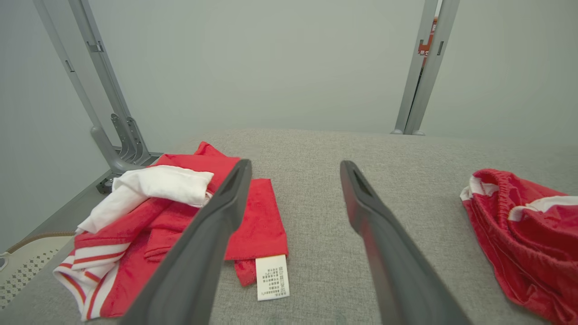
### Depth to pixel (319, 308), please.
Looks like 168 millimetres.

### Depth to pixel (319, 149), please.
Looks like 358 millimetres.

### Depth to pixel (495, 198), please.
Looks like 203 millimetres.

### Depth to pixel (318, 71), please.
Looks like 641 millimetres.

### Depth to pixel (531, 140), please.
Looks like 635 millimetres.

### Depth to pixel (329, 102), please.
Looks like 684 millimetres.

